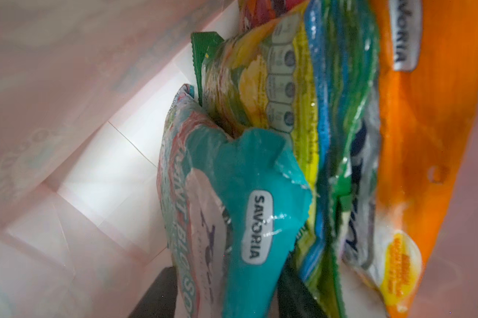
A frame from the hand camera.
Query: If a gradient fades the image to black at its top edge, which of the yellow-green packet at (290, 75) or the teal snack packet at (244, 194) would be dimmed more?
Result: the yellow-green packet
Query: Scanning the photo bottom row first and moving up, which gets encountered later, the teal snack packet at (244, 194) or the yellow-green packet at (290, 75)?
Result: the yellow-green packet
